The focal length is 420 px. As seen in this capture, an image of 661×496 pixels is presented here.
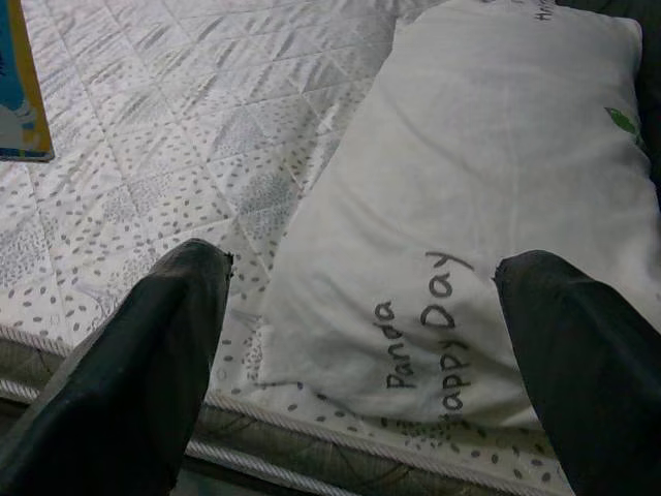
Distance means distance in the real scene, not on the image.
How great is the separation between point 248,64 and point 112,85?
8.50 inches

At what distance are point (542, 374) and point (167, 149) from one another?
577mm

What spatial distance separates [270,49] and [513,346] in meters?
0.762

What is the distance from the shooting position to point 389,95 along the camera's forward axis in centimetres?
45.2

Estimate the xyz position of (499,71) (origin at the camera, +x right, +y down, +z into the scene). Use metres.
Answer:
(0.173, -0.176, 0.428)

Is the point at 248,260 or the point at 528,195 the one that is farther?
the point at 248,260

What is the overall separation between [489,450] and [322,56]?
657 millimetres

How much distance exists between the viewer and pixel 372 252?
0.329 m

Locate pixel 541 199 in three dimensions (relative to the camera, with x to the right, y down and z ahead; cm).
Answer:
(16.5, -3.5, 32.8)

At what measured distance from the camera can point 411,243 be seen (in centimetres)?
31.8

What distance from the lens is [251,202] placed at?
0.530 metres

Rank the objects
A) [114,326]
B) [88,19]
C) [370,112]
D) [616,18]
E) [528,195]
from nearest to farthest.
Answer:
[114,326] < [528,195] < [370,112] < [616,18] < [88,19]

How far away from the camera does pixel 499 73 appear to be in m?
0.426

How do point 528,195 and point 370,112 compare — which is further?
point 370,112

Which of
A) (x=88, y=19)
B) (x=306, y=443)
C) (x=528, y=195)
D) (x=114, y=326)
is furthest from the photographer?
(x=88, y=19)

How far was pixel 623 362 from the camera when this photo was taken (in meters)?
0.063

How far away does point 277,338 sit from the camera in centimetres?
39.1

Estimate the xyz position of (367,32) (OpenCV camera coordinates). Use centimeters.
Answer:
(7.2, -40.9, 81.0)

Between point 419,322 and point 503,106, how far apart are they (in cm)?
22.6

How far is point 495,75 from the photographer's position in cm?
42.4

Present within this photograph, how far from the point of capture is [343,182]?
0.388 metres

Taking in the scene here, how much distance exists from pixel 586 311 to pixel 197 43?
80.9 centimetres

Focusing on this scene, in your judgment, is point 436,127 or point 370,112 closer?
point 436,127
